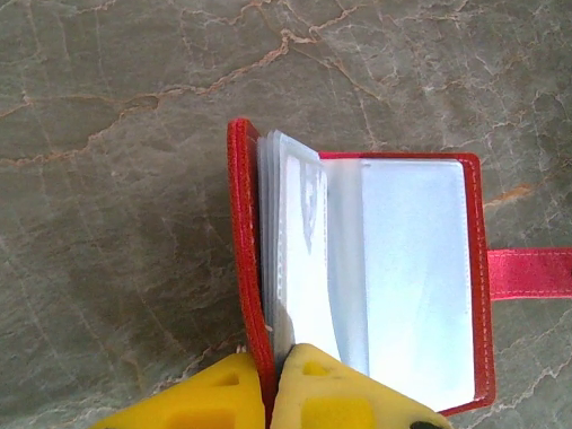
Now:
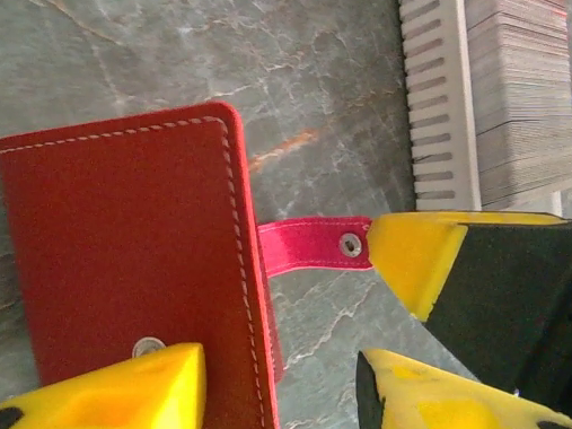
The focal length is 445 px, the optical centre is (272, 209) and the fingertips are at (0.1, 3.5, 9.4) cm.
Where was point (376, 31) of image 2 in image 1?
out of view
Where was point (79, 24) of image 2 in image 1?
[352, 82]
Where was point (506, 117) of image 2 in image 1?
out of view
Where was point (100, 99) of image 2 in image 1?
[362, 143]
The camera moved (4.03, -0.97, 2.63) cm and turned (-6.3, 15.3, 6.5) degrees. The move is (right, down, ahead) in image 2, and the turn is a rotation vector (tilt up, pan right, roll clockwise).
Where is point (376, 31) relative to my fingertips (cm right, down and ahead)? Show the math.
Match in image 1: out of view, so can't triangulate
Estimated depth ~ 23.4 cm
Right of the camera = (x - centre x) * depth / focal length = (376 - 272) * 23.4 / 445 = 5.5 cm
Down from the camera = (y - centre y) * depth / focal length = (31 - 209) * 23.4 / 445 = -9.4 cm
Offset = (right, down, depth) - fingertips = (5.5, -9.4, 23.4) - (0.1, 3.5, 9.4) = (5.4, -12.9, 14.0) cm
Between the fingers? no
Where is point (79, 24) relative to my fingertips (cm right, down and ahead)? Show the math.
Match in image 1: (352, 82)
Lens distortion: small
With the camera's turn undone = (352, 82) rotated by (6.3, -15.3, -6.5) degrees = (215, 26)
Disparity in x = 215 - 79 = 136 px
Pixels from centre = 215 - 272 = -57 px
Depth = (focal length * move right - pixels from centre * move ahead) / disparity = (445 * 4.03 - (-57) * 2.63) / 136 = (1793.35 - (-149.91)) / 136 = 1943.26 / 136 = 14.3 cm
Right of the camera = (x - centre x) * depth / focal length = (79 - 272) * 14.3 / 445 = -6.2 cm
Down from the camera = (y - centre y) * depth / focal length = (24 - 209) * 14.3 / 445 = -5.9 cm
Offset = (right, down, depth) - fingertips = (-6.2, -5.9, 14.3) - (0.1, 3.5, 9.4) = (-6.3, -9.4, 4.9) cm
Between the fingers? no
